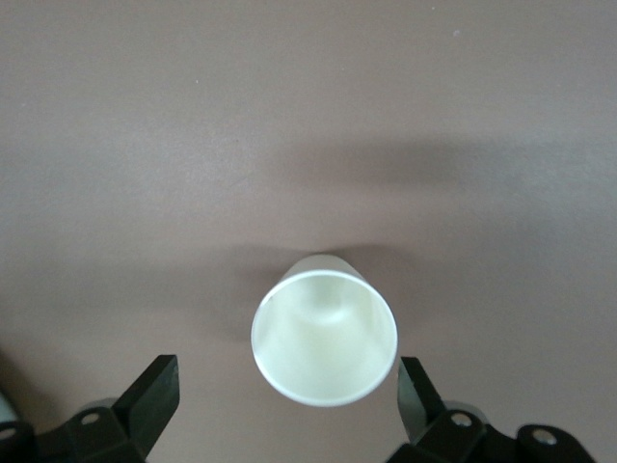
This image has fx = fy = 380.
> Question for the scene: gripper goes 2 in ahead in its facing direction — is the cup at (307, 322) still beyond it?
Yes
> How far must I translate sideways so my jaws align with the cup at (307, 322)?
Right 0.3 in
